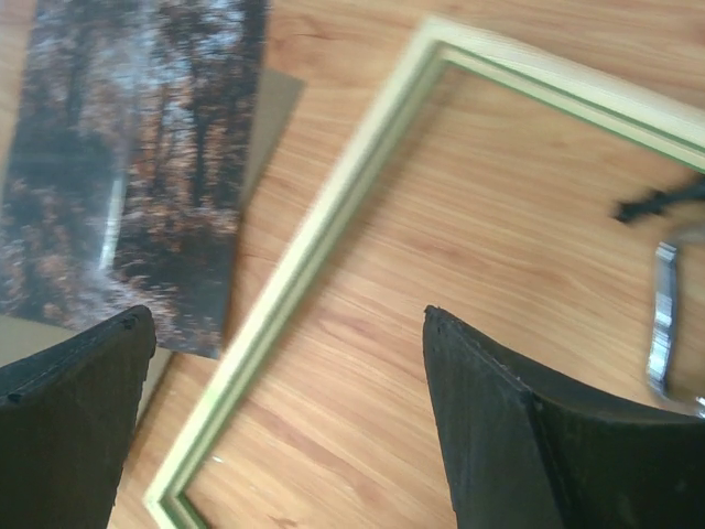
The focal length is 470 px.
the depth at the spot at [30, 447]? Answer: 7.7 cm
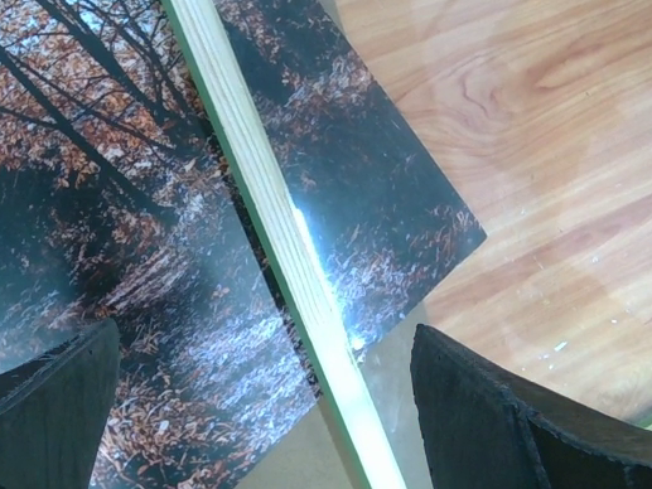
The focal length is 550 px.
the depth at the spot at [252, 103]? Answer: 24.4 cm
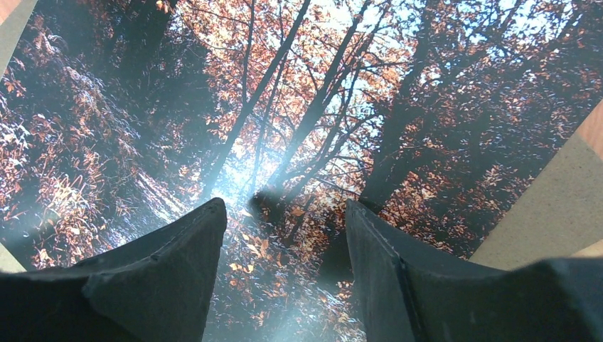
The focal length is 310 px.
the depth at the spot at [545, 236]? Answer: 12.8 cm
